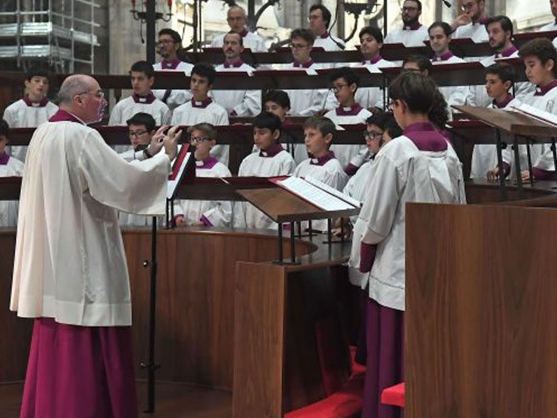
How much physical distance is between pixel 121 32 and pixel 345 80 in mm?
7104

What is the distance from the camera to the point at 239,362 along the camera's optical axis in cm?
451

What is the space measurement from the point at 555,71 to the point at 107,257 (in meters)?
3.97

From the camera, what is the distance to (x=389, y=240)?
174 inches

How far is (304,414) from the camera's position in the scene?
15.1 feet

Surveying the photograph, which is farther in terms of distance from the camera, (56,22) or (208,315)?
(56,22)

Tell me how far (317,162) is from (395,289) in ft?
11.0

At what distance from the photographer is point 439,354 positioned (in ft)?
11.2

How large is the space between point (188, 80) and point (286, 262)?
6.26 meters

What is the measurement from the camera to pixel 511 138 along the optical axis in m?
5.98

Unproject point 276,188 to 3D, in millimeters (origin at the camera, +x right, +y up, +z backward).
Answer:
(-11, 97, -4879)

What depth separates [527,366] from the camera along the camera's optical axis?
3229 mm

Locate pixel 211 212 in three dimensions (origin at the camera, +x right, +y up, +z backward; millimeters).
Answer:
(-501, -23, -7689)

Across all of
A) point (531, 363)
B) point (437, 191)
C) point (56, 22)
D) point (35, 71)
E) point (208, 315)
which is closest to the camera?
point (531, 363)

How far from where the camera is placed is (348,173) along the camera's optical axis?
8.42 meters

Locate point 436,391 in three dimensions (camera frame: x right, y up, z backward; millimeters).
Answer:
(522, -602, -3419)

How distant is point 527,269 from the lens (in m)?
3.20

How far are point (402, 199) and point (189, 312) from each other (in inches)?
93.8

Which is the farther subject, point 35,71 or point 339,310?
point 35,71

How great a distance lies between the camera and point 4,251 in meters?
6.40

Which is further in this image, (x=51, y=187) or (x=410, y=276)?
(x=51, y=187)

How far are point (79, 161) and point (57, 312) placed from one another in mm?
732

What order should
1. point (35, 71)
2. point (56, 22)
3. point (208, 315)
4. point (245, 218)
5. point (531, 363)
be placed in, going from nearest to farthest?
point (531, 363) → point (208, 315) → point (245, 218) → point (35, 71) → point (56, 22)
